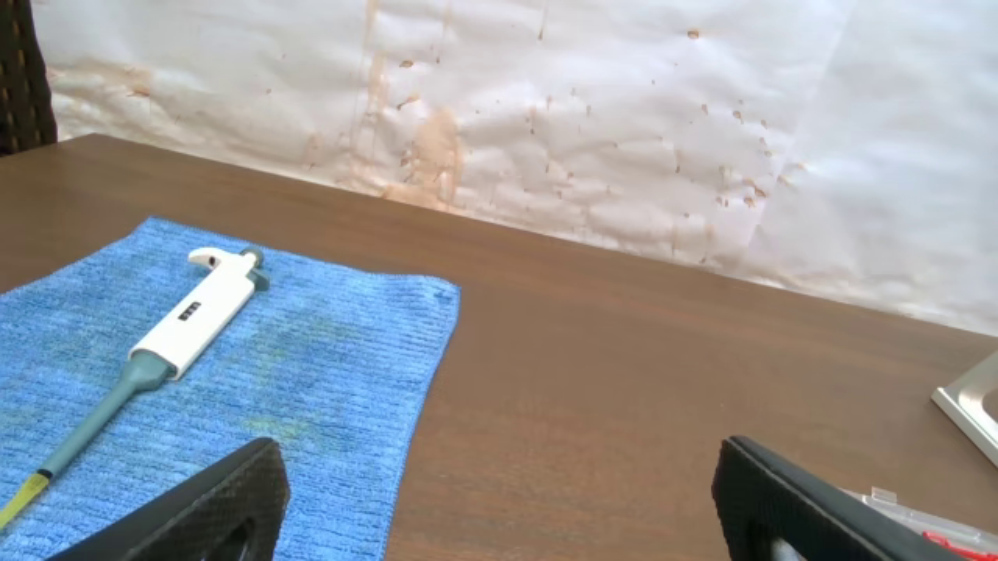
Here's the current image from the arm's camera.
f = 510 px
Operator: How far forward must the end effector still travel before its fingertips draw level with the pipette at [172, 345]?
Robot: Approximately 17.9 centimetres.
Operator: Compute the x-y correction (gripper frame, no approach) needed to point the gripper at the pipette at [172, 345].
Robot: Left by 20.9 centimetres / down by 10.1 centimetres.
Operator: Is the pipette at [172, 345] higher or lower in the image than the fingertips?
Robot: Higher.
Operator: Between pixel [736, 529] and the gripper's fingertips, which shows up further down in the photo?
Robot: Pixel [736, 529].
